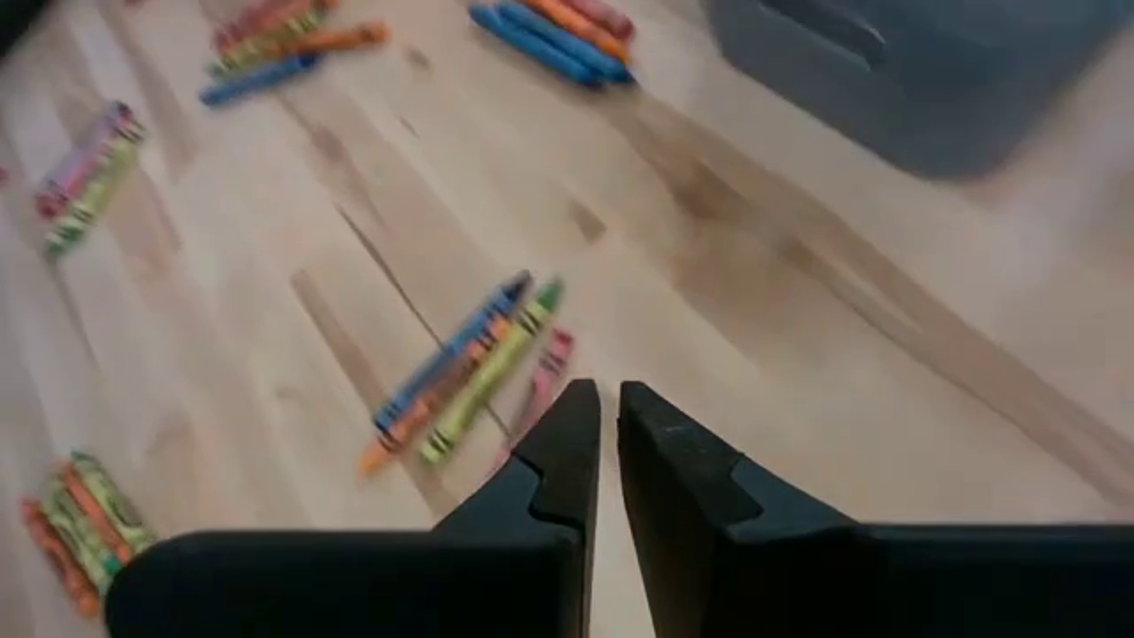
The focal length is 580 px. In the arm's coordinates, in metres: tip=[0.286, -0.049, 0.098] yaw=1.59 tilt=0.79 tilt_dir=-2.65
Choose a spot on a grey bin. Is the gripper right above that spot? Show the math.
Grey bin: pixel (934, 77)
Spot straight below the gripper: (719, 455)
Offset right in the image ≈ 0.072 m
Offset up in the image ≈ 0.088 m
Image right, in the arm's axes = (cos(yaw), sin(yaw)) = (cos(1.59), sin(1.59)) = (-0.019, 1.000)
Image up, in the arm's axes = (-sin(yaw), cos(yaw)) = (-1.000, -0.019)
Move = offset right × image right + offset up × image up = 0.072 × (-0.019, 1.000) + 0.088 × (-1.000, -0.019) = (-0.089, 0.070) m
Target = tip + move = (0.286, -0.049) + (-0.089, 0.070) = (0.197, 0.021) m
Distance to move = √((-0.089)² + 0.070²) = 0.113 m
Lined up (within 0.02 m)? 0.113 ≥ 0.02, so no
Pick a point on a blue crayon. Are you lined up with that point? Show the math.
Blue crayon: pixel (525, 41)
Spot straight below the gripper: (719, 455)
Offset right in the image ≈ -0.070 m
Offset up in the image ≈ 0.190 m
Image right, in the arm's axes = (cos(yaw), sin(yaw)) = (cos(1.59), sin(1.59)) = (-0.019, 1.000)
Image up, in the arm's axes = (-sin(yaw), cos(yaw)) = (-1.000, -0.019)
Move = offset right × image right + offset up × image up = -0.070 × (-0.019, 1.000) + 0.190 × (-1.000, -0.019) = (-0.189, -0.074) m
Target = tip + move = (0.286, -0.049) + (-0.189, -0.074) = (0.097, -0.123) m
Distance to move = √((-0.189)² + (-0.074)²) = 0.203 m
Lined up (within 0.02 m)? 0.203 ≥ 0.02, so no
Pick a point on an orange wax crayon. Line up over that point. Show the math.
Orange wax crayon: pixel (615, 46)
Spot straight below the gripper: (719, 455)
Offset right in the image ≈ -0.028 m
Offset up in the image ≈ 0.173 m
Image right, in the arm's axes = (cos(yaw), sin(yaw)) = (cos(1.59), sin(1.59)) = (-0.019, 1.000)
Image up, in the arm's axes = (-sin(yaw), cos(yaw)) = (-1.000, -0.019)
Move = offset right × image right + offset up × image up = -0.028 × (-0.019, 1.000) + 0.173 × (-1.000, -0.019) = (-0.172, -0.031) m
Target = tip + move = (0.286, -0.049) + (-0.172, -0.031) = (0.114, -0.080) m
Distance to move = √((-0.172)² + (-0.031)²) = 0.175 m
Already lined up (within 0.02 m)? 0.175 ≥ 0.02, so no
